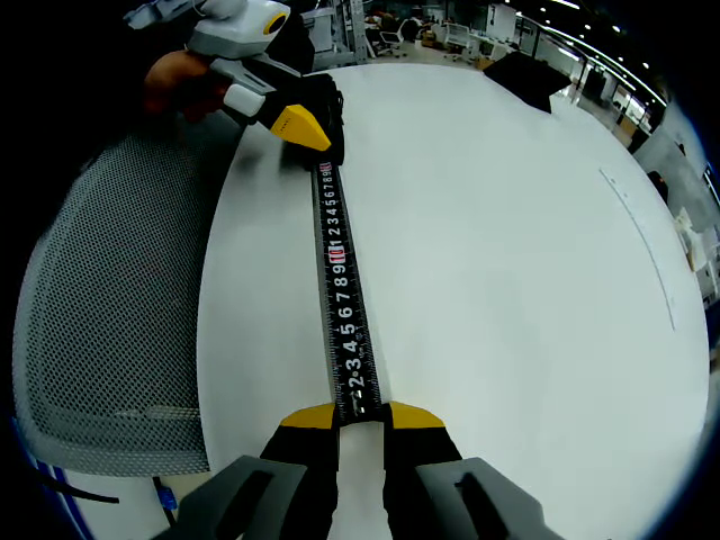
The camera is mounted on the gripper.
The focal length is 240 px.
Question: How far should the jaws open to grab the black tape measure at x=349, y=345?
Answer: 2.2 centimetres.

